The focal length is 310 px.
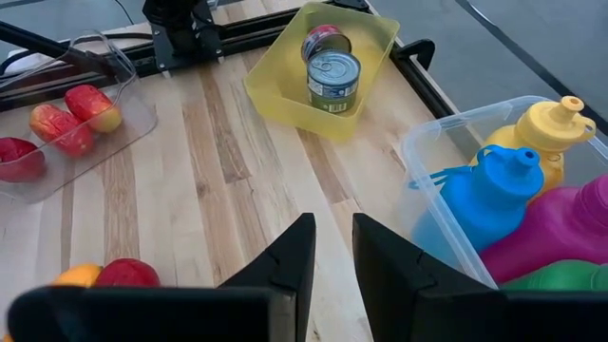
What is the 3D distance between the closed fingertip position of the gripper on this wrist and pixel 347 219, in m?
0.326

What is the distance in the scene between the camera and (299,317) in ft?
0.224

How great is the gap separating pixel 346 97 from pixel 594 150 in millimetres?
310

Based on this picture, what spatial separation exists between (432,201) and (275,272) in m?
0.249

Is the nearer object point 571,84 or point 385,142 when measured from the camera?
point 385,142

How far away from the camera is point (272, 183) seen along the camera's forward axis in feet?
1.515

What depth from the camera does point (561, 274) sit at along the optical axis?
0.821ft

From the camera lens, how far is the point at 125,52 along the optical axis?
0.597m

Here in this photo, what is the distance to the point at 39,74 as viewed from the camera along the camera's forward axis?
560 millimetres

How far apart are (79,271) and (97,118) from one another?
0.211 meters

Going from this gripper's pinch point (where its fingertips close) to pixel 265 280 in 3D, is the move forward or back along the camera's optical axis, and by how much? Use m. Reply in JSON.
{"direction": "back", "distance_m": 0.048}

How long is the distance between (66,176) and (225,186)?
0.240m

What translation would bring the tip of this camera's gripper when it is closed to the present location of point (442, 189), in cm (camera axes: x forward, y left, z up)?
(20.2, -12.8, 0.2)

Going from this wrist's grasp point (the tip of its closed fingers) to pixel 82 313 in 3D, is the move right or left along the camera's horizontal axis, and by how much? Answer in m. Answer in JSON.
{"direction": "left", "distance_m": 0.037}

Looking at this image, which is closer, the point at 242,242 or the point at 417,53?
the point at 242,242

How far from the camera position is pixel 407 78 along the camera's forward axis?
569 mm

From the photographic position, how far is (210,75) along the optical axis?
58.8cm

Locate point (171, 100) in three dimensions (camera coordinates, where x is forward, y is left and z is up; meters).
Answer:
(0.558, 0.242, 0.132)

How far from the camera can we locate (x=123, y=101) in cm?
44.8

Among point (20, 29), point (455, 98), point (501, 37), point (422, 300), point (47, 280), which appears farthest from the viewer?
point (501, 37)

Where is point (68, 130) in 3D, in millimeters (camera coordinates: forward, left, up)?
(465, 359, 64)

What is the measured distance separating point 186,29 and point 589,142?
0.598 meters

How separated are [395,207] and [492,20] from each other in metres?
2.278

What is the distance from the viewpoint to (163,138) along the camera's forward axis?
20.15 inches

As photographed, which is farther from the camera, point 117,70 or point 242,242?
point 117,70

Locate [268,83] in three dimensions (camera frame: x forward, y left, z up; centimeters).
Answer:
(54.2, 6.5, 15.7)

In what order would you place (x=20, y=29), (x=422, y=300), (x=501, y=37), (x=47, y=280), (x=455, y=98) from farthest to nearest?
(x=501, y=37), (x=455, y=98), (x=20, y=29), (x=47, y=280), (x=422, y=300)
